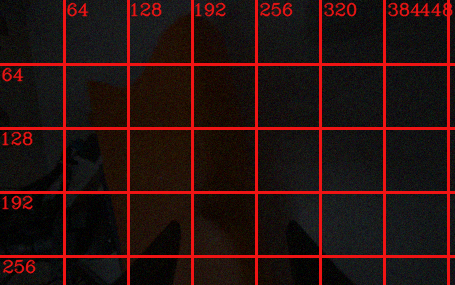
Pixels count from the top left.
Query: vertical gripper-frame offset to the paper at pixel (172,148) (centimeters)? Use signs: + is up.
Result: 2.9
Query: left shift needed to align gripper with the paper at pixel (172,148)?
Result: yes
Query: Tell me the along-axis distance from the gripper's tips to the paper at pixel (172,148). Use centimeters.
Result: 4.0
